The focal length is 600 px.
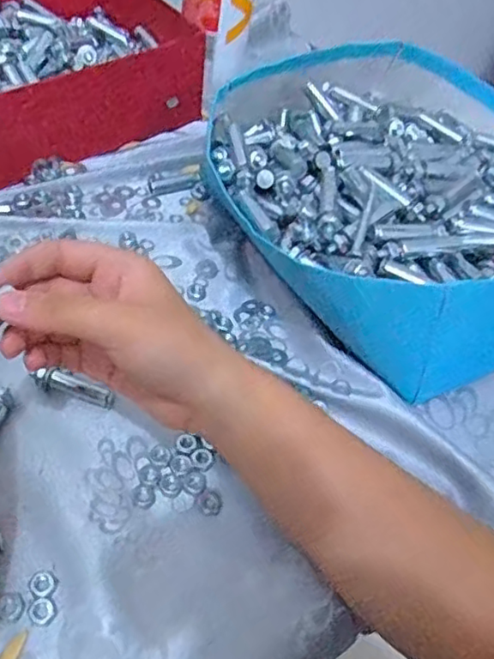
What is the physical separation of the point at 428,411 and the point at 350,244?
12.6 centimetres

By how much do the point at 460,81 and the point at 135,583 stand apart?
19.35 inches

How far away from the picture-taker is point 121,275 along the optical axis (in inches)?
11.68

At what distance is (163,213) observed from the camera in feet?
1.670

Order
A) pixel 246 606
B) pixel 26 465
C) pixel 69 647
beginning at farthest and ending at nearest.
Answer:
pixel 26 465, pixel 246 606, pixel 69 647

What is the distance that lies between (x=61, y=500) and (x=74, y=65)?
0.370 metres

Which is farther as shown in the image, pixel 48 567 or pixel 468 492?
pixel 468 492

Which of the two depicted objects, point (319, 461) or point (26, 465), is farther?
point (26, 465)

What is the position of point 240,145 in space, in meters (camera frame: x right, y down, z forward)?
(-0.006, -0.125, 0.432)

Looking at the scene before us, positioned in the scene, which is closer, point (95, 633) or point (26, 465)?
point (95, 633)

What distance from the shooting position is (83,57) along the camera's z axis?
0.532 metres

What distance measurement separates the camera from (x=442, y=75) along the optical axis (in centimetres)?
56.2

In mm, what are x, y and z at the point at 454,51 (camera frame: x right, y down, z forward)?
(468, -622, 1487)

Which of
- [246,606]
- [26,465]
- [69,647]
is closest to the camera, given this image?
[69,647]

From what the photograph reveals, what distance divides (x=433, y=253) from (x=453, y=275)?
20 mm

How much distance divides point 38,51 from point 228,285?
0.263 meters

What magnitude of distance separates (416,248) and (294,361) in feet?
0.352

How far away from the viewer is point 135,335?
0.891ft

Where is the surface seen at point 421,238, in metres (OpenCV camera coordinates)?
(0.111, -0.057, 0.405)

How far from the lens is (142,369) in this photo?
276 millimetres

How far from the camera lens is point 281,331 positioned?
0.440 meters

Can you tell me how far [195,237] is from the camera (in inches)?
19.42

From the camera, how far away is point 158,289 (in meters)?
0.298
